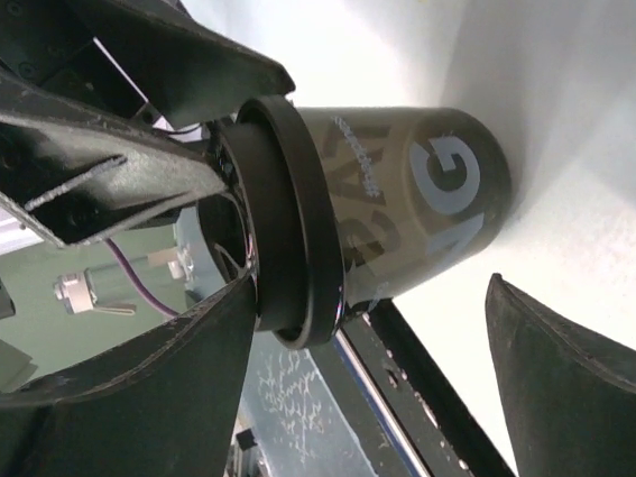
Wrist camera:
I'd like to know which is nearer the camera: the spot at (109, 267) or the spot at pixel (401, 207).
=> The spot at pixel (401, 207)
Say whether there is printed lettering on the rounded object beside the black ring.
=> Yes, there is pale lettering printed on it.
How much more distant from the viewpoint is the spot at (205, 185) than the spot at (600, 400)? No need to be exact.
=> 100 millimetres
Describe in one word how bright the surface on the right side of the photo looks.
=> Bright
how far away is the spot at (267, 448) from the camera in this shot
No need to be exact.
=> 705 millimetres
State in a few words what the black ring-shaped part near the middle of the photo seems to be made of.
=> Smooth black plastic
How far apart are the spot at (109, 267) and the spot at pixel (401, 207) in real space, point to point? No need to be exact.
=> 765 millimetres
